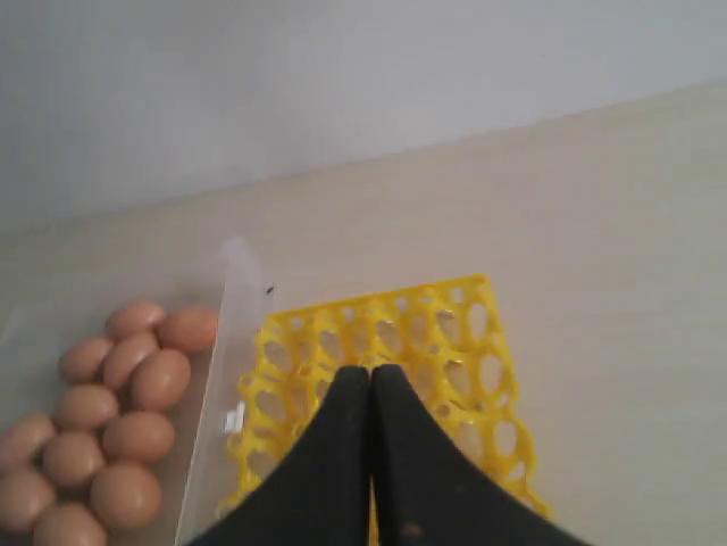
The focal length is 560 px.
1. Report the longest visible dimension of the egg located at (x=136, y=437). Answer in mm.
around 49 mm
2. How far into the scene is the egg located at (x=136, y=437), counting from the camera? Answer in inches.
Looks like 16.4 in.
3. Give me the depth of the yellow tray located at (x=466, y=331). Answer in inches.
Approximately 16.5 in.
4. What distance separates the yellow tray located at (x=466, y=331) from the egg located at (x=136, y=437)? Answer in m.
Roughly 0.255 m in a straight line.
